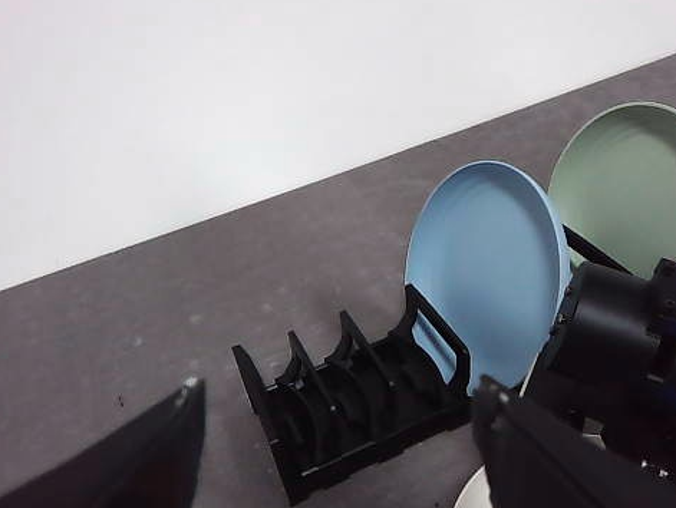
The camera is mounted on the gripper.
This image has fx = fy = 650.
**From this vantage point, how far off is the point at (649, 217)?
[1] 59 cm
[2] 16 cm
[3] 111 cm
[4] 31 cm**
[1] 59 cm

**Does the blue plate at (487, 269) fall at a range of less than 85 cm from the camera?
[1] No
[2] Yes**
[2] Yes

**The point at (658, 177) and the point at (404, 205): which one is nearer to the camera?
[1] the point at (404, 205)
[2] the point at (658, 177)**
[2] the point at (658, 177)

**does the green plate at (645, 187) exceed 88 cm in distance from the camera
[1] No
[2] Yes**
[1] No

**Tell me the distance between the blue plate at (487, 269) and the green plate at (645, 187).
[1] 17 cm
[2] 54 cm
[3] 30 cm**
[1] 17 cm

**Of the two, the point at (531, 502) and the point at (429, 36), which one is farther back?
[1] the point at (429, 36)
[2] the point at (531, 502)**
[1] the point at (429, 36)

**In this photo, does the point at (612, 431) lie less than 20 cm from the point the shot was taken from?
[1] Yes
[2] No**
[2] No

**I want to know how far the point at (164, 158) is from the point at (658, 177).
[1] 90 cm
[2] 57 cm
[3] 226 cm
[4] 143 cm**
[2] 57 cm

